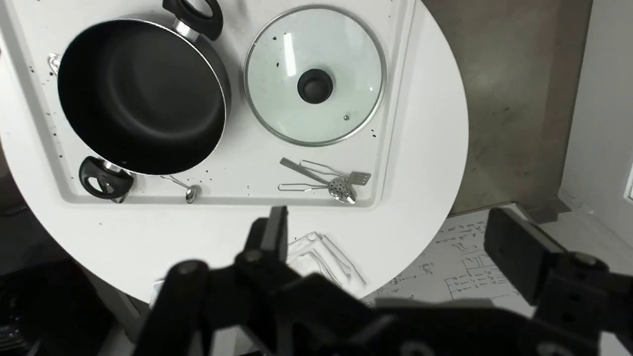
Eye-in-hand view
- Do you have the lid in sight?
- Yes
